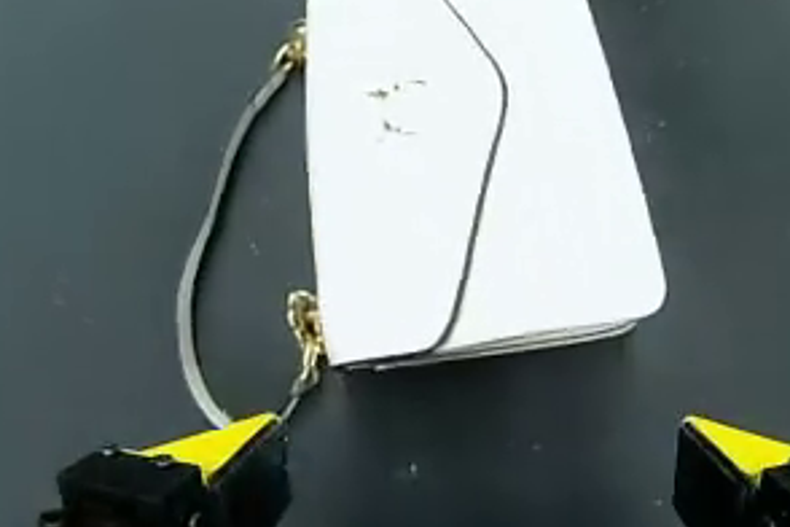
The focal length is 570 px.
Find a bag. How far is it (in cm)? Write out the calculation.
Pixel: (468, 143)
Opposite edges: (306, 171), (624, 118)
Apparent size = sqrt((624 - 306)^2 + (171 - 118)^2) = 322 px
True size: about 13.8 cm
Distance = focal length * true size / apparent size = 570 * 13.8 / 322 = 24.4 cm
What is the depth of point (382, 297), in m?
0.218
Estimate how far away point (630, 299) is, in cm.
21.0
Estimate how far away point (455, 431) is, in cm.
25.2
